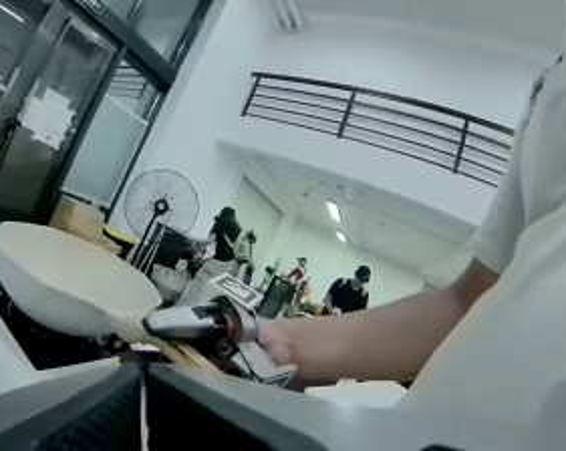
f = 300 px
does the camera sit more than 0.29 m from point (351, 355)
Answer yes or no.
yes
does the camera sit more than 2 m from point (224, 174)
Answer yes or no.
yes
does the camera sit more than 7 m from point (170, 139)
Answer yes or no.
no
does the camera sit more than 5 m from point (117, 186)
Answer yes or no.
no
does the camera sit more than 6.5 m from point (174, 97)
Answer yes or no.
no
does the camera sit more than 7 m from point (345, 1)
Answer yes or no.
no
